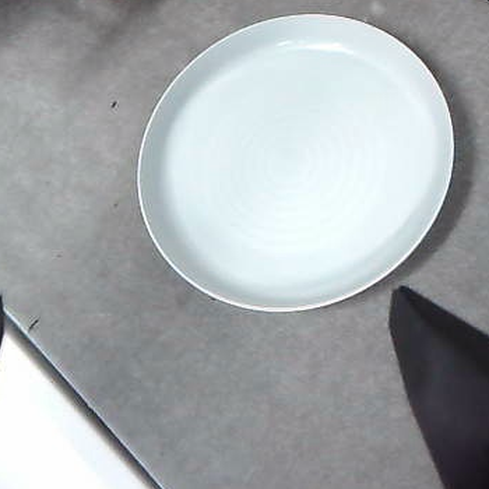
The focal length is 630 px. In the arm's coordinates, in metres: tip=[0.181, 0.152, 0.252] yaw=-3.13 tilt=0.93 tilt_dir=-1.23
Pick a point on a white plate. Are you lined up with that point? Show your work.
White plate: pixel (295, 155)
Spot straight below the gripper: (380, 424)
Offset right in the picture ≈ -0.029 m
Offset up in the picture ≈ 0.148 m
Picture right, in the arm's axes = (cos(yaw), sin(yaw)) = (cos(-3.13), sin(-3.13)) = (-1.000, -0.012)
Picture up, in the arm's axes = (-sin(yaw), cos(yaw)) = (0.012, -1.000)
Move = offset right × picture right + offset up × picture up = -0.029 × (-1.000, -0.012) + 0.148 × (0.012, -1.000) = (0.031, -0.148) m
New position = tip + move = (0.181, 0.152) + (0.031, -0.148) = (0.212, 0.004) m
Length of the move = √(0.031² + (-0.148)²) = 0.151 m
Lined up (within 0.02 m)? 0.151 ≥ 0.02, so no
